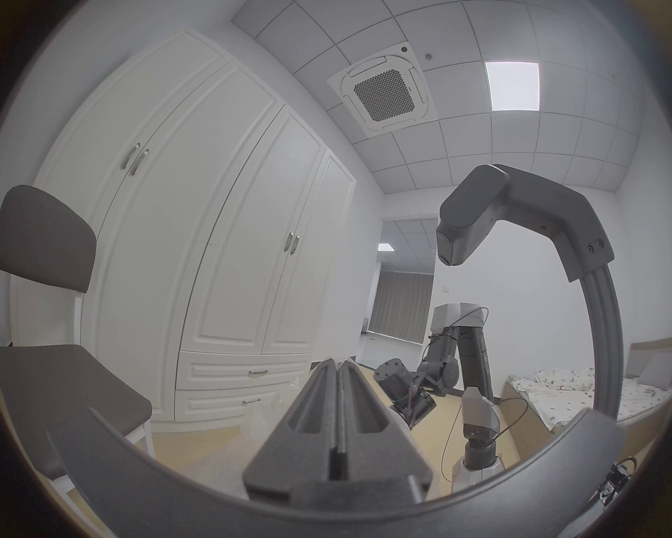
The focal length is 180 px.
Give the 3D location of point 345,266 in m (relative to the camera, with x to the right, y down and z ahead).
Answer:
(0.122, -0.053, 2.335)

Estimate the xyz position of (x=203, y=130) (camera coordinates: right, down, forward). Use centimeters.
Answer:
(-54.6, -57.6, 52.4)

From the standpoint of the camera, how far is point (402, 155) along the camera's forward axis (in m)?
2.193

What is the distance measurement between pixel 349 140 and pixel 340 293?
2110 mm

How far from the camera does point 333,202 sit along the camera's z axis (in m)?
1.196

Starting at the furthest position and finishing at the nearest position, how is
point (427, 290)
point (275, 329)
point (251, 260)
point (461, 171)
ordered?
point (427, 290)
point (461, 171)
point (275, 329)
point (251, 260)

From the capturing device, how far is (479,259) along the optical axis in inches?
76.89

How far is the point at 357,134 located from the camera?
207.2cm

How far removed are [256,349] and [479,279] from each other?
96.99 inches

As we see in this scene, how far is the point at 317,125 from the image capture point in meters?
1.747

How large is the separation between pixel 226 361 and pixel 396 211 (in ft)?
10.130

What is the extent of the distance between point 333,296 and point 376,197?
6.057 ft

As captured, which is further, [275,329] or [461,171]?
[461,171]

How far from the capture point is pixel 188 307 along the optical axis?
577mm

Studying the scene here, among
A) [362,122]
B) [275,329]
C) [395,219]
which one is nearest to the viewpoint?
[275,329]

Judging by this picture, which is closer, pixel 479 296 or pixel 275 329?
pixel 275 329

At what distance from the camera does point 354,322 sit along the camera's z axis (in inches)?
102.56

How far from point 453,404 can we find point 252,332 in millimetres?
2085

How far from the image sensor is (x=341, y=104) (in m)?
1.678

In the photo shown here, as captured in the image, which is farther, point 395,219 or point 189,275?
point 395,219

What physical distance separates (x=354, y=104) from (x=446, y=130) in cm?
110.1

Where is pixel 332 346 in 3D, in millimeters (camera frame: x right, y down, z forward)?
(-40, 990, 2236)

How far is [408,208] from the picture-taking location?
9.247 feet
